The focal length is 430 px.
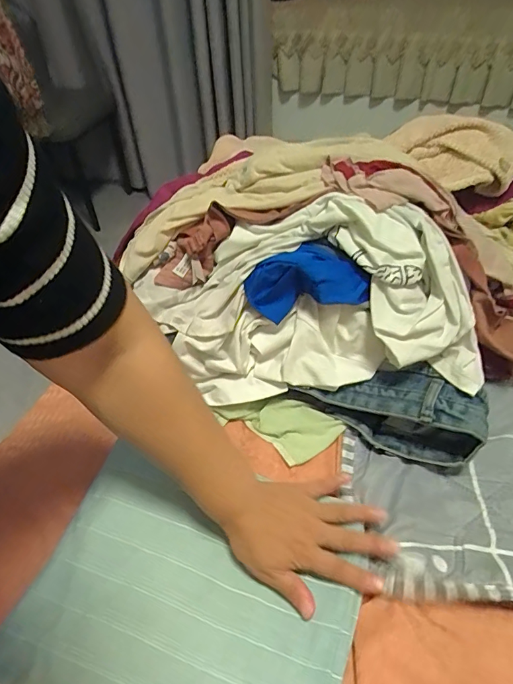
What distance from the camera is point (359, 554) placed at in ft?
1.399

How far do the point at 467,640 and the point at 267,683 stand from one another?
18.1 centimetres

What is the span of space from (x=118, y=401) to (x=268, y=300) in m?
0.245

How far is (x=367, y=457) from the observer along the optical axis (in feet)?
1.717

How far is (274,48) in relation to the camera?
180.5 cm

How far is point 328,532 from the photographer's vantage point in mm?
431

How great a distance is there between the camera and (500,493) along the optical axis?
48.4cm

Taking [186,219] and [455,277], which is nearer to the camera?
[455,277]

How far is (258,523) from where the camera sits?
41.2cm

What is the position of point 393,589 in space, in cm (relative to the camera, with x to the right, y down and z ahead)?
(12.9, 23.4, 40.8)

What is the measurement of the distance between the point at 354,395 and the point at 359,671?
274 mm

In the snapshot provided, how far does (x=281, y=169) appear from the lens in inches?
22.57

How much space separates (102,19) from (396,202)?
75.55 inches

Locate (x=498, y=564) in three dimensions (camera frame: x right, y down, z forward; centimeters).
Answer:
(23.8, 21.9, 42.6)

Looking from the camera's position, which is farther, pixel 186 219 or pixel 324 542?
pixel 186 219

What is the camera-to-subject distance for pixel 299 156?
0.597m

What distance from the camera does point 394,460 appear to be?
0.518 metres

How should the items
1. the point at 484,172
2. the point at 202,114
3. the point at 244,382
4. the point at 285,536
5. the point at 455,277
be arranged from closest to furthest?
the point at 285,536
the point at 455,277
the point at 244,382
the point at 484,172
the point at 202,114

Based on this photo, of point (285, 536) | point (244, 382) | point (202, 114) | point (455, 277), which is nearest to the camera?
point (285, 536)

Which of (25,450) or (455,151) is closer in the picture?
(25,450)

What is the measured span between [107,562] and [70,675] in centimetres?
8.7

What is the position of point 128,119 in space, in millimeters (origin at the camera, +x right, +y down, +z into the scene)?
(-605, -1052, 2046)

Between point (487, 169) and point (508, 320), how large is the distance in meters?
0.248
